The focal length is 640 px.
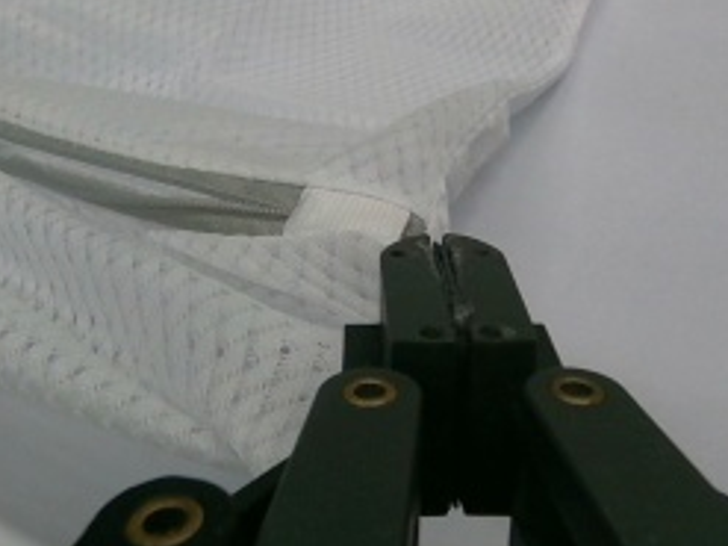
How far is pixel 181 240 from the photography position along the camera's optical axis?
0.643 feet

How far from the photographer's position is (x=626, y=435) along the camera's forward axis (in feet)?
0.21

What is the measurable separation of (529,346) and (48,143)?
0.21 m

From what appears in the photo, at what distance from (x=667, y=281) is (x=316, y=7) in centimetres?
23.1

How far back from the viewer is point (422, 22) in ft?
1.05

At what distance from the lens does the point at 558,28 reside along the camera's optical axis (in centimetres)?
31.3

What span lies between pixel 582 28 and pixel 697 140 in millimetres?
100

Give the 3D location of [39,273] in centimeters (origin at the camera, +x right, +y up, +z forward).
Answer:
(-9.4, 0.0, 19.1)

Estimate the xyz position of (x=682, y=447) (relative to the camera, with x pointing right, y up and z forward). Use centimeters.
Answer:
(8.3, -4.5, 16.1)

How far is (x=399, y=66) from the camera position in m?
0.29

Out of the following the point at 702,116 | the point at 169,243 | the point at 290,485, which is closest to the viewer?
the point at 290,485

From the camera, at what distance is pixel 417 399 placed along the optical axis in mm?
71

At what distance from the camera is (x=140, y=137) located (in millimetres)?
228

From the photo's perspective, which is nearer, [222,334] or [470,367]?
[470,367]

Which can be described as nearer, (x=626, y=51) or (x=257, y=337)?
(x=257, y=337)

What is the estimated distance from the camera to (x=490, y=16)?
0.32m

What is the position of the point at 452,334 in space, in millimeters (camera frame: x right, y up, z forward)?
(11, -8, 81)

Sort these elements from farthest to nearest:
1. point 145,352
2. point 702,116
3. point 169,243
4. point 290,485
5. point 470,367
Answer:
1. point 702,116
2. point 169,243
3. point 145,352
4. point 470,367
5. point 290,485

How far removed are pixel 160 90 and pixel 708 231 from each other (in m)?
0.23

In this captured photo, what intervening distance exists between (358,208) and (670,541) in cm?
13.7

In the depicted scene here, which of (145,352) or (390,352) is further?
(145,352)

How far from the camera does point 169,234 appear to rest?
205 mm
